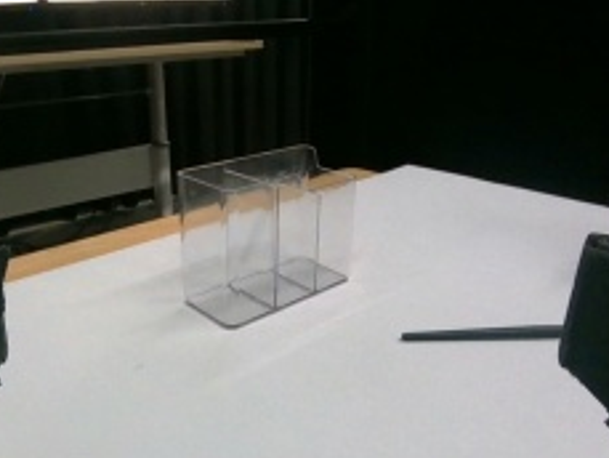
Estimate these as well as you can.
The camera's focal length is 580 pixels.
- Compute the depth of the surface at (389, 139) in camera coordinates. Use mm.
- Along the camera's viewing axis, the surface at (389, 139) is 1741 mm out.
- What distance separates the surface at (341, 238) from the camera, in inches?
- The distance between the lens and the surface at (341, 238) is 18.0 in.
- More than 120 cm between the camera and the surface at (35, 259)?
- No
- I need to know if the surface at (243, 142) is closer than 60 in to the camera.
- No
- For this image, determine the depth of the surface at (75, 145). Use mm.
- Relative to the camera, the surface at (75, 145) sits at a depth of 2132 mm.
